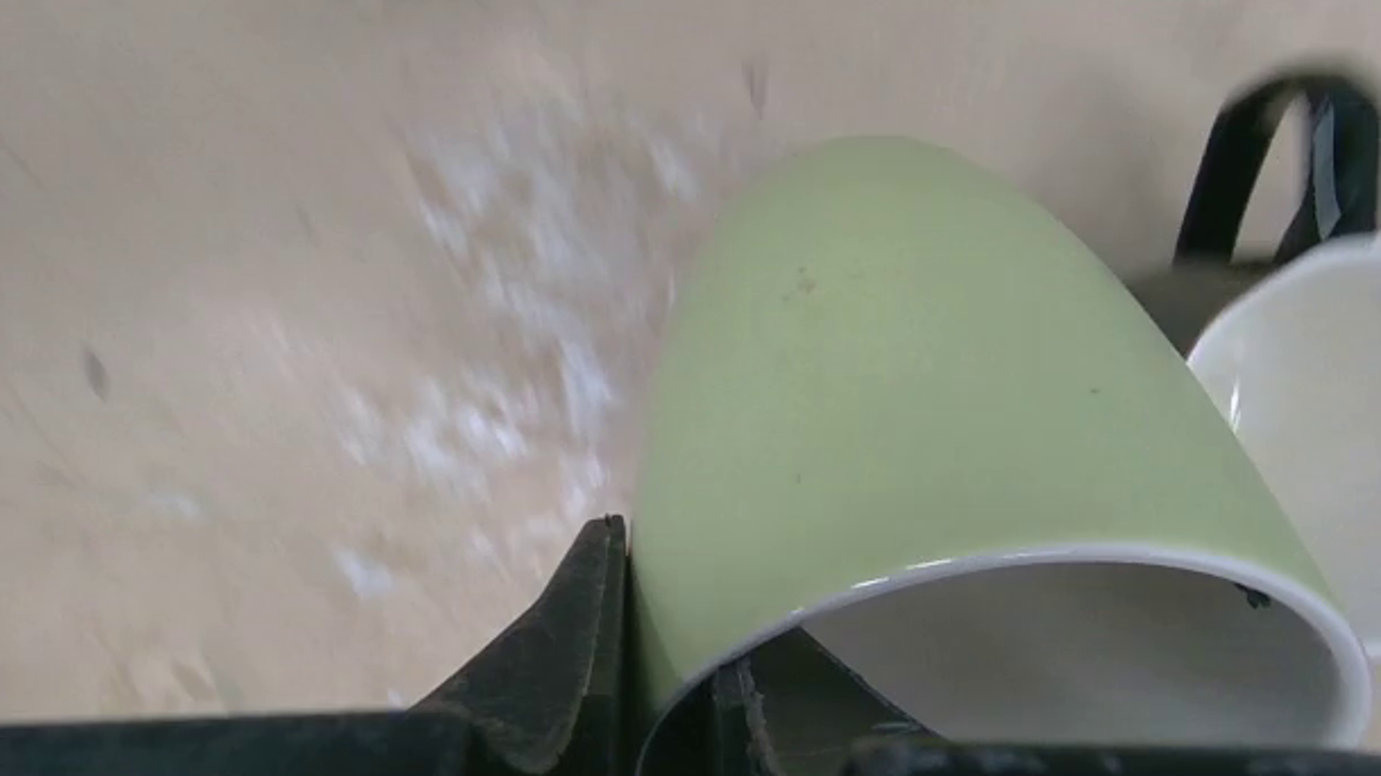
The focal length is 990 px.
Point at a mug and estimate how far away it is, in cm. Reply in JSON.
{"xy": [951, 479], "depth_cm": 9.1}
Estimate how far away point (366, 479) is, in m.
0.329
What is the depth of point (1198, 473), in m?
0.094
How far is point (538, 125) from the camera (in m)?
0.303
